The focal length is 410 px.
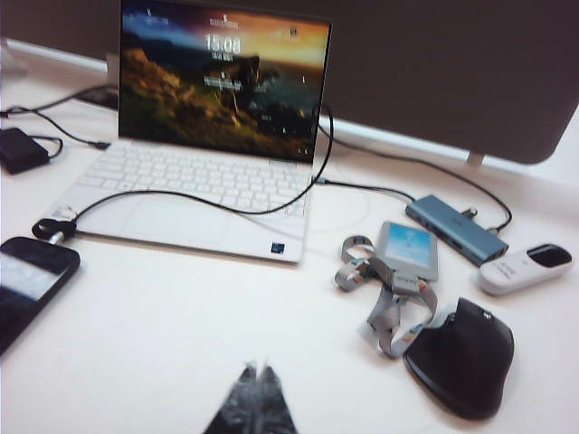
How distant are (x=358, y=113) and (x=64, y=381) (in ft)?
1.841

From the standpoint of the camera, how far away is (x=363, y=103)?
0.685 metres

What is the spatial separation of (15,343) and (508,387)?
42.2cm

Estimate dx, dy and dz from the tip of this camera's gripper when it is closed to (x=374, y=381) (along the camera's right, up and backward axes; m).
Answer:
(0.077, -0.103, -0.255)

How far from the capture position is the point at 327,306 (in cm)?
41.2

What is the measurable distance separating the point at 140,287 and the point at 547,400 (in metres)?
0.383

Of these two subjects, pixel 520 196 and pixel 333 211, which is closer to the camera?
pixel 333 211

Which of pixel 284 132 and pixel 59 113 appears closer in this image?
pixel 284 132

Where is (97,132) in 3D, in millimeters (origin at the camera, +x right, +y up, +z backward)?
(-308, 130, -645)

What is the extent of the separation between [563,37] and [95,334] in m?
0.649

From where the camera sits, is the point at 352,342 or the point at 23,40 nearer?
the point at 352,342

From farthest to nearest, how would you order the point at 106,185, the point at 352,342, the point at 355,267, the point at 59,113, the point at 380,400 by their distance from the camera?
the point at 59,113 > the point at 106,185 > the point at 355,267 > the point at 352,342 > the point at 380,400

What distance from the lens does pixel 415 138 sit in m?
0.689

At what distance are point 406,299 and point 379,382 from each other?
0.303ft

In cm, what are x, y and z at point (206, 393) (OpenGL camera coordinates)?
(-7.0, -14.1, -32.7)

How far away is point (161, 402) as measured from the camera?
1.044 ft

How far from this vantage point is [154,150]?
0.605m

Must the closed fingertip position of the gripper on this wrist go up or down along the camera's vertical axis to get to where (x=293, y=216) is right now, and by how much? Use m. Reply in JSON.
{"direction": "up", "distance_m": 0.036}

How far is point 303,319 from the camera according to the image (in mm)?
395

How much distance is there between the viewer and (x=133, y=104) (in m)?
0.608

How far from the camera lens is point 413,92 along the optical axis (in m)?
0.645

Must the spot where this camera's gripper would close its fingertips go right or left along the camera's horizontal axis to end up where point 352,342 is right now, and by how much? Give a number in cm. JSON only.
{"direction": "right", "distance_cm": 6.2}

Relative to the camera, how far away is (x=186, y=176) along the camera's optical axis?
1.832 feet

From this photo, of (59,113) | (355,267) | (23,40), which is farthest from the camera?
(23,40)

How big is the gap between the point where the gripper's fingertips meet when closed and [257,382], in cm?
26.4

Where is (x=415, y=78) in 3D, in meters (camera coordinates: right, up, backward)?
(0.185, 0.211, -0.633)

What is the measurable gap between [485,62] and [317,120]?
251mm
